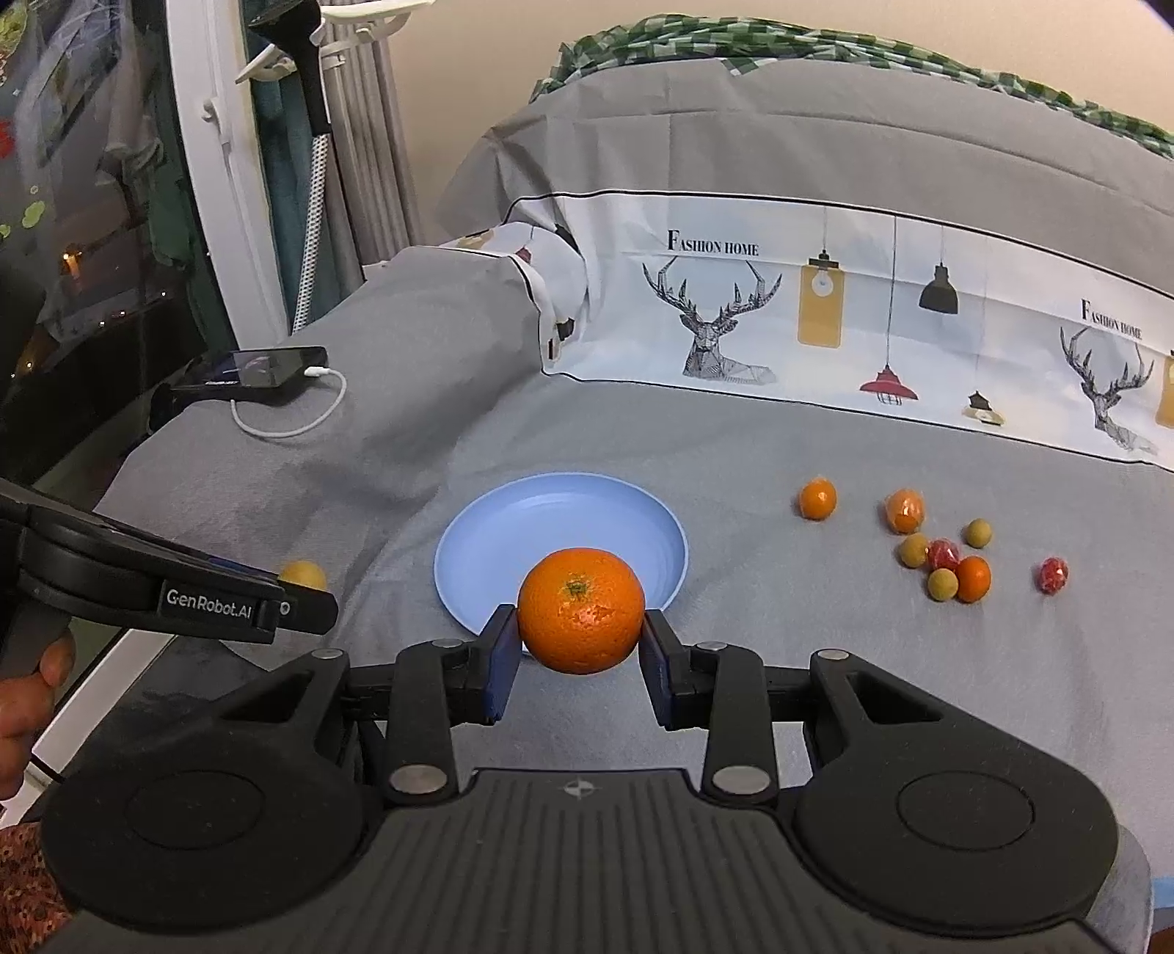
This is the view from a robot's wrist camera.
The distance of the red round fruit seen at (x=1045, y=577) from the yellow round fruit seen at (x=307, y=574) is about 55 cm.
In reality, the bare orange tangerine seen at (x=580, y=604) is 3 cm wide.
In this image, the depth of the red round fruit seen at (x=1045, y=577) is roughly 35 cm.
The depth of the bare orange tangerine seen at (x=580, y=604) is 13 cm.
